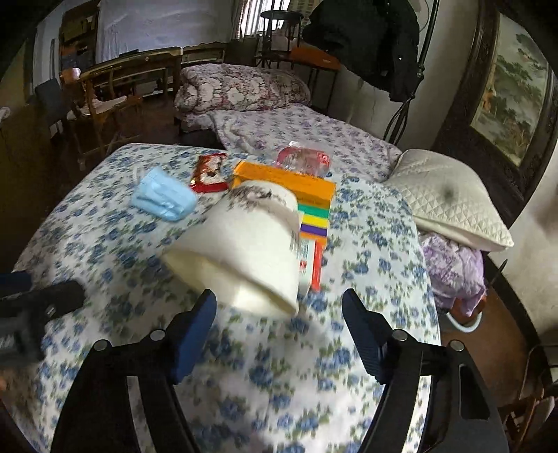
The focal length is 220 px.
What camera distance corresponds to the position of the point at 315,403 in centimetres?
10.9

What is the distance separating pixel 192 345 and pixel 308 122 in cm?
122.8

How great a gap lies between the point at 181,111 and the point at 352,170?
1.04 m

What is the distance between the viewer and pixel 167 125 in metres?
1.55

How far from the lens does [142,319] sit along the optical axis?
0.13 metres

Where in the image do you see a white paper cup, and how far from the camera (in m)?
[243,244], 0.115 m

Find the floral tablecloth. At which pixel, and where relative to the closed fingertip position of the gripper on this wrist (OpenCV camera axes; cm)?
[104, 244], offset (-17.6, -3.0, 3.2)

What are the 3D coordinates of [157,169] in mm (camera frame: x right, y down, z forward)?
(-124, -69, 186)

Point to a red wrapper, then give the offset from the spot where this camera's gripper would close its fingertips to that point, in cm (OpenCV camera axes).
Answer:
[209, 172], offset (-7.9, -10.9, 9.1)

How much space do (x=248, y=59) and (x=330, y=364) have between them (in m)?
3.03

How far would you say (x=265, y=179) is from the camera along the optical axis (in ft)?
0.68

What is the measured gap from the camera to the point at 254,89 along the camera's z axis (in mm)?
1008

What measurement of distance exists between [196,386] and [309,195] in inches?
7.13

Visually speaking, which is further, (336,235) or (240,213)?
(336,235)

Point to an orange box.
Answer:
(286,181)

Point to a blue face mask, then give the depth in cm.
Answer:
(161, 194), 17.9 cm

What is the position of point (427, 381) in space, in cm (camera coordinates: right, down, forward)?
(12.4, 12.1, 11.7)

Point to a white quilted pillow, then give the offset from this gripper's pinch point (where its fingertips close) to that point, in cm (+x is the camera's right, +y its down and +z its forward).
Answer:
(450,198), offset (38.8, -12.6, 24.3)

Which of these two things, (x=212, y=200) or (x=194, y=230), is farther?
(x=212, y=200)

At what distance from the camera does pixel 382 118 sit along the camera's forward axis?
1.14 metres

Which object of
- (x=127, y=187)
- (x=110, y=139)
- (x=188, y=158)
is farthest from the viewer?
(x=110, y=139)

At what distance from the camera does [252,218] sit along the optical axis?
0.422ft

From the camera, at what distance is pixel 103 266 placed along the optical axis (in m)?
0.15
